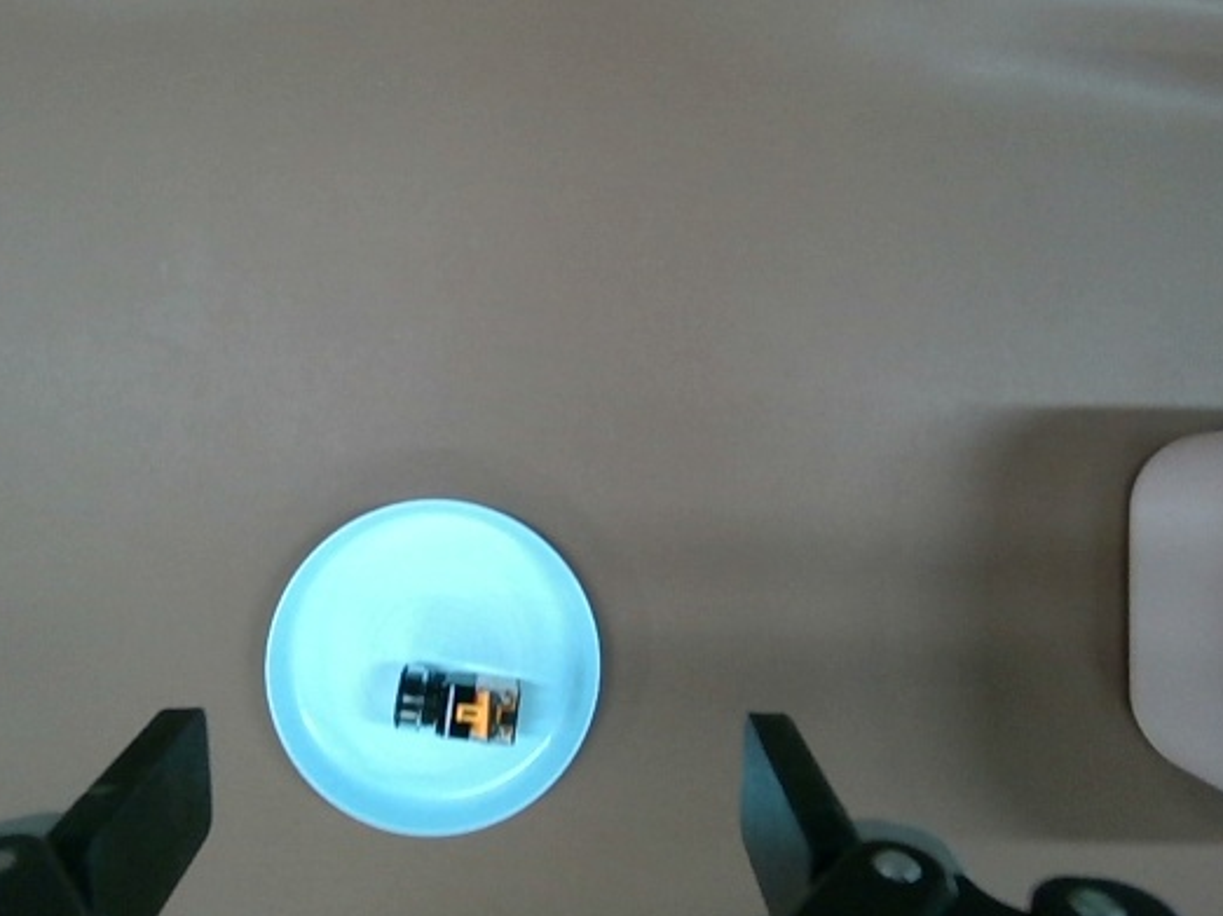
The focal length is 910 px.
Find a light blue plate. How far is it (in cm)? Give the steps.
Location: (448, 584)
Edges: (313, 787), (552, 548)
Size in the image = √((552 - 313)² + (787 - 548)²) = 338 px
Physical size ≈ 18.6 cm
Depth = focal length × physical size / size in the image = 910 × 18.6 / 338 = 50.1 cm
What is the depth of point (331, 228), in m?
0.527
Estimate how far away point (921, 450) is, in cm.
53.6
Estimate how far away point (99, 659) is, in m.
0.514
